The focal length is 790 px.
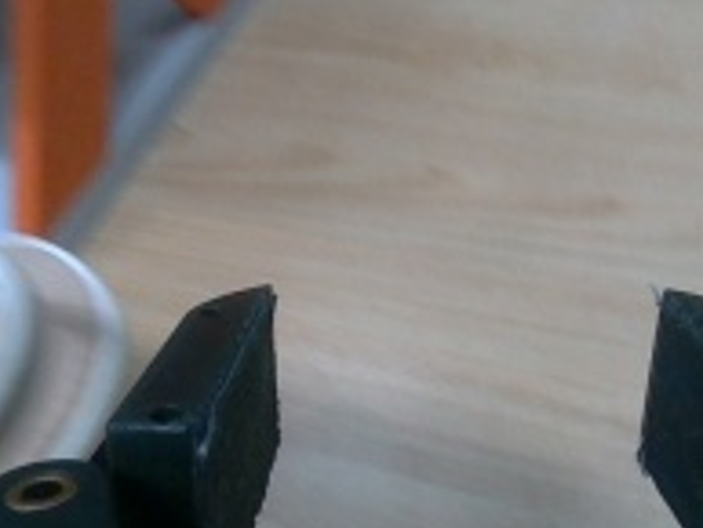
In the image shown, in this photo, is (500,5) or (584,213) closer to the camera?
(584,213)

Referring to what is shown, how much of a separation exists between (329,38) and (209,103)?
0.166 feet

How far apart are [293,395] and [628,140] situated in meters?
0.127

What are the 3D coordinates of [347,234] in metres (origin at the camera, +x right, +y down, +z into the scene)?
(-0.001, -0.008, 0.221)

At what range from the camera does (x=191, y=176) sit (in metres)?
0.242

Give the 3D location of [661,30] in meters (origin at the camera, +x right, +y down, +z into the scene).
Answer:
(0.105, -0.078, 0.268)

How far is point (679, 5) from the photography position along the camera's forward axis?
0.276 meters

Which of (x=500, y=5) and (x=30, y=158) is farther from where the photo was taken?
(x=500, y=5)

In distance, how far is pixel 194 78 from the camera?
10.71 inches

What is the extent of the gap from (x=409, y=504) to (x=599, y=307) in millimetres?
71

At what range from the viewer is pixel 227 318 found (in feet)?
0.296

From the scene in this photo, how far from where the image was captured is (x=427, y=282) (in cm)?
20.7

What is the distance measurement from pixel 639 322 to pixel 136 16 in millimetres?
204

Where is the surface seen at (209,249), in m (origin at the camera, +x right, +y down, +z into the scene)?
(-0.039, -0.004, 0.221)

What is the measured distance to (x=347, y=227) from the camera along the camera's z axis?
0.222 metres

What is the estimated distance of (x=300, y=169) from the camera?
240 millimetres

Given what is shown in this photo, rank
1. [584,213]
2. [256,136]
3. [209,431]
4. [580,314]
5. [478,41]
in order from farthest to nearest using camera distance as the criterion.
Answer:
1. [478,41]
2. [256,136]
3. [584,213]
4. [580,314]
5. [209,431]

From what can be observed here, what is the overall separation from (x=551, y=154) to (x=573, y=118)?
1.8cm

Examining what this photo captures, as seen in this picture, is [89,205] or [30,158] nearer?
[30,158]

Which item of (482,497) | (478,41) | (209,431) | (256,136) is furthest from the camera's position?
(478,41)

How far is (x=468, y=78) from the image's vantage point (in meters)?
0.261

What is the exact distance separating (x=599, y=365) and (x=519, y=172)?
0.225 feet

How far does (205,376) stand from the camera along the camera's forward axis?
77 millimetres
